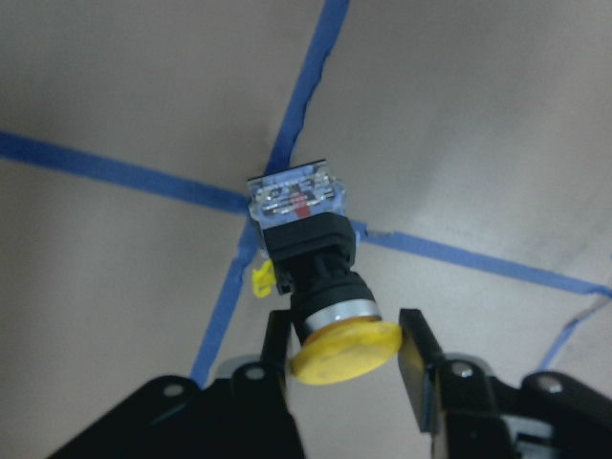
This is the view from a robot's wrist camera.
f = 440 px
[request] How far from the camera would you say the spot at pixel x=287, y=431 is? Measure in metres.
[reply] ~0.089 m
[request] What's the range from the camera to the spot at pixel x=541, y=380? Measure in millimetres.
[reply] ~110 mm
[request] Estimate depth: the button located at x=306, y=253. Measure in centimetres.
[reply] ~16.0 cm
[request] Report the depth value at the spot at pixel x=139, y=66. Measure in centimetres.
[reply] ~17.7 cm
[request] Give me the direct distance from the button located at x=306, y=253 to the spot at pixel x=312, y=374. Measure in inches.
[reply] ~1.7 in
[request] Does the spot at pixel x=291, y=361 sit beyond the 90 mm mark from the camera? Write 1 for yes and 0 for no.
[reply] 1
